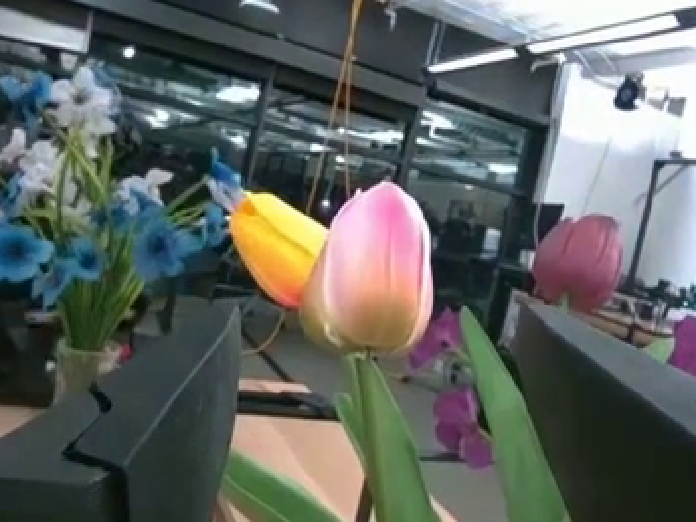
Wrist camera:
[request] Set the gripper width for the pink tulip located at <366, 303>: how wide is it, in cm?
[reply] 3.1 centimetres
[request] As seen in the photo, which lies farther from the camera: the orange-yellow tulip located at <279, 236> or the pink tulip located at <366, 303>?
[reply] the orange-yellow tulip
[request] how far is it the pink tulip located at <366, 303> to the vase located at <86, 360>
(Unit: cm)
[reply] 37.3 centimetres
